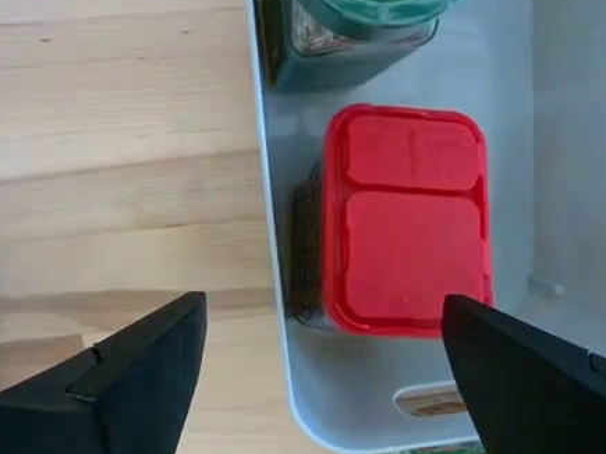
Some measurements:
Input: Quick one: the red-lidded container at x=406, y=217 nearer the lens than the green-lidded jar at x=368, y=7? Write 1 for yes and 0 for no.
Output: 0
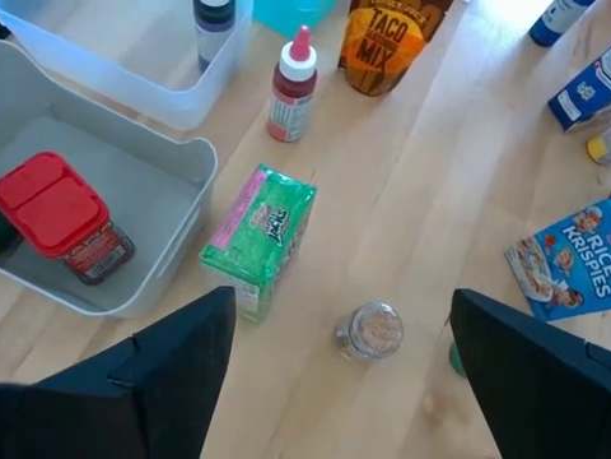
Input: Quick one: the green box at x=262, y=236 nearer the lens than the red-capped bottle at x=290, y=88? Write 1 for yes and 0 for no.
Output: 1
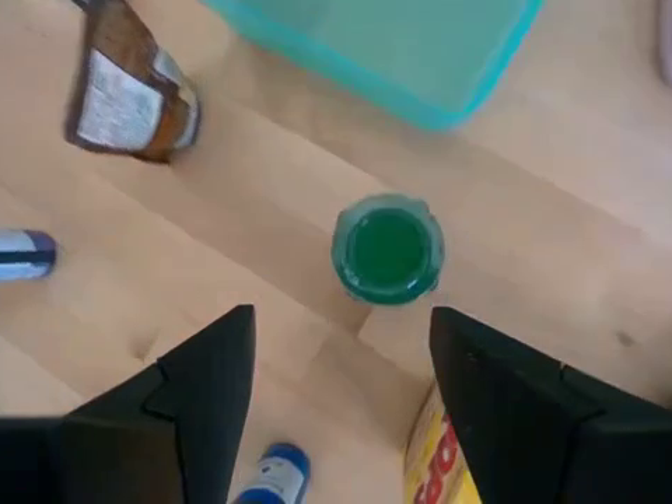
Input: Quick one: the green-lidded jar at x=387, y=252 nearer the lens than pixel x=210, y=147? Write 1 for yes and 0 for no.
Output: 1
